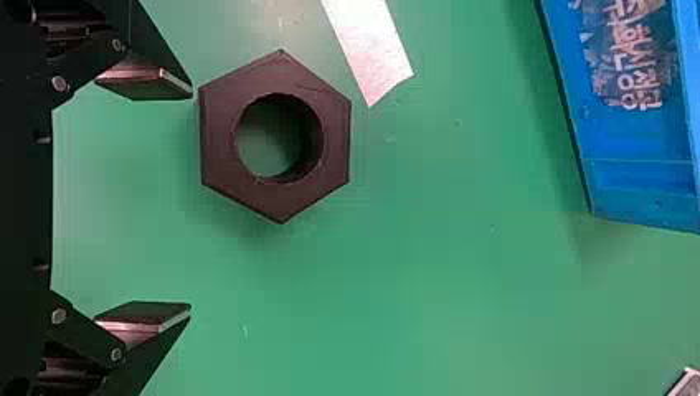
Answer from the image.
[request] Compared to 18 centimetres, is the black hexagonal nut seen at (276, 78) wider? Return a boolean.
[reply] False
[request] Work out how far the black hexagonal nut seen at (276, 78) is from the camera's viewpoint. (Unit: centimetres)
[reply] 19.6 centimetres.
